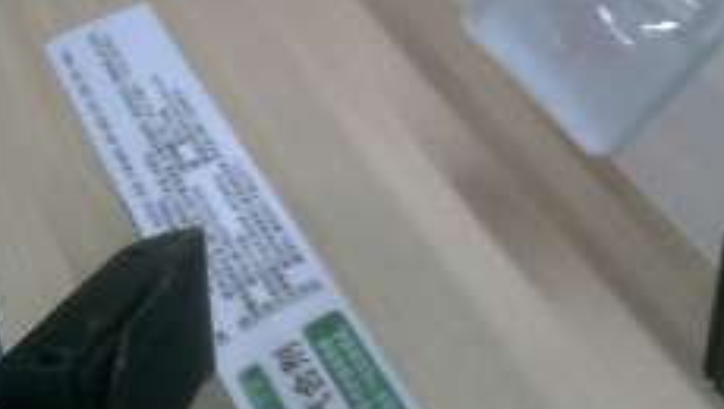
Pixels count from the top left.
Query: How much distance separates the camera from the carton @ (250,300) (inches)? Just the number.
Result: 5.1
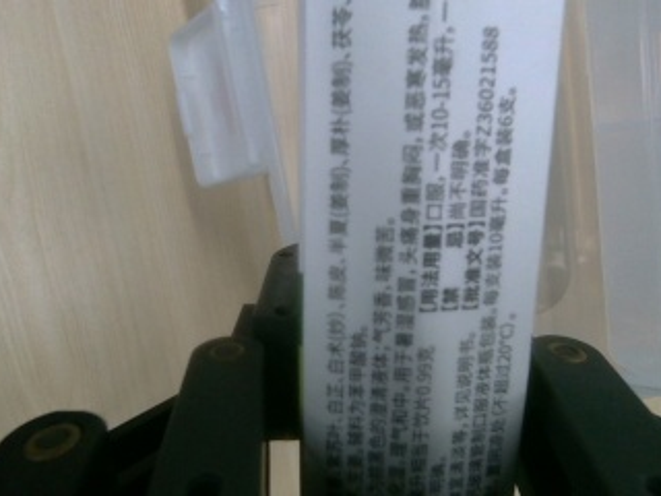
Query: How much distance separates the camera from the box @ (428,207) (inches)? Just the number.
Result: 2.3
